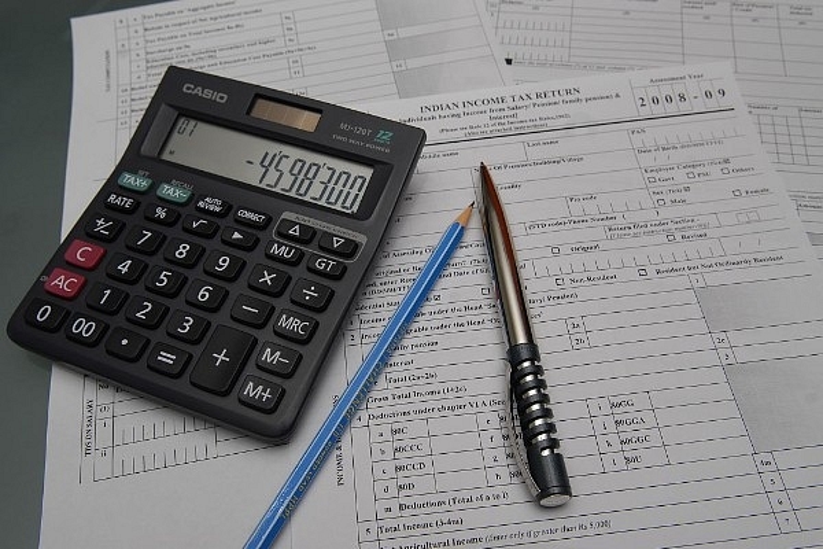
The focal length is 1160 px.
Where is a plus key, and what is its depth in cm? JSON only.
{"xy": [222, 360], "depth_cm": 47.9}
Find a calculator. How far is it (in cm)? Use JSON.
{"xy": [221, 249], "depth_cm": 50.8}
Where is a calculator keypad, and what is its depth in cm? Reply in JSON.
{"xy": [195, 288], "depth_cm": 49.7}
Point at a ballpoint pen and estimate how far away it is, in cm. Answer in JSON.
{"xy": [521, 361], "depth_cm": 48.2}
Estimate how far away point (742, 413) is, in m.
0.48
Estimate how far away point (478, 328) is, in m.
0.51
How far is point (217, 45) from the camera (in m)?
0.62
